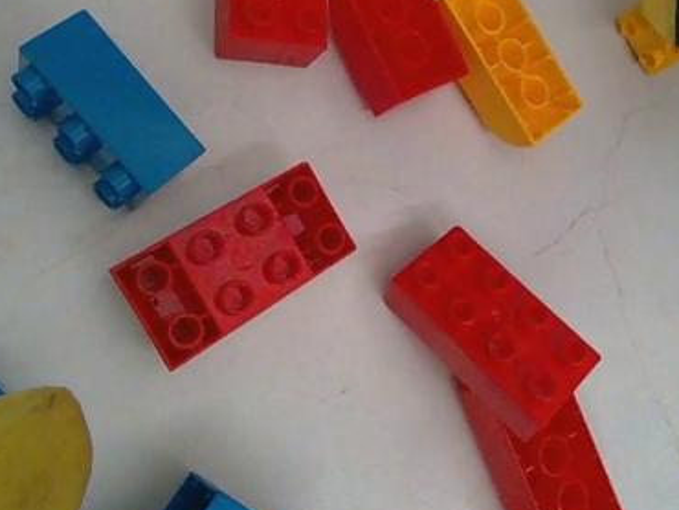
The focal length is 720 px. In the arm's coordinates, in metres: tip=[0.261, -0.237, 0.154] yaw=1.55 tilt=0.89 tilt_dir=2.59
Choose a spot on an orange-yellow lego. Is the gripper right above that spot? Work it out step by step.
Orange-yellow lego: at (516, 55)
Where the gripper would land: (194, 394)
Offset right in the image ~ 0.103 m
Offset up in the image ~ 0.119 m
Image right, in the arm's axes = (cos(yaw), sin(yaw)) = (cos(1.55), sin(1.55)) = (0.021, 1.000)
Image up, in the arm's axes = (-sin(yaw), cos(yaw)) = (-1.000, 0.021)
Move = offset right * image right + offset up * image up = 0.103 * (0.021, 1.000) + 0.119 * (-1.000, 0.021) = (-0.117, 0.105) m
Target = tip + move = (0.261, -0.237) + (-0.117, 0.105) = (0.144, -0.132) m
Distance to move = sqrt((-0.117)**2 + 0.105**2) = 0.157 m
Lined up (within 0.02 m)? 0.157 >= 0.02, so no
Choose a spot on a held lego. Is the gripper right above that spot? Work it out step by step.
Held lego: at (645, 43)
Where the gripper would land: (194, 394)
Offset right in the image ~ 0.177 m
Offset up in the image ~ 0.144 m
Image right, in the arm's axes = (cos(yaw), sin(yaw)) = (cos(1.55), sin(1.55)) = (0.021, 1.000)
Image up, in the arm's axes = (-sin(yaw), cos(yaw)) = (-1.000, 0.021)
Move = offset right * image right + offset up * image up = 0.177 * (0.021, 1.000) + 0.144 * (-1.000, 0.021) = (-0.140, 0.180) m
Target = tip + move = (0.261, -0.237) + (-0.140, 0.180) = (0.121, -0.057) m
Distance to move = sqrt((-0.140)**2 + 0.180**2) = 0.228 m
Lined up (within 0.02 m)? 0.228 >= 0.02, so no
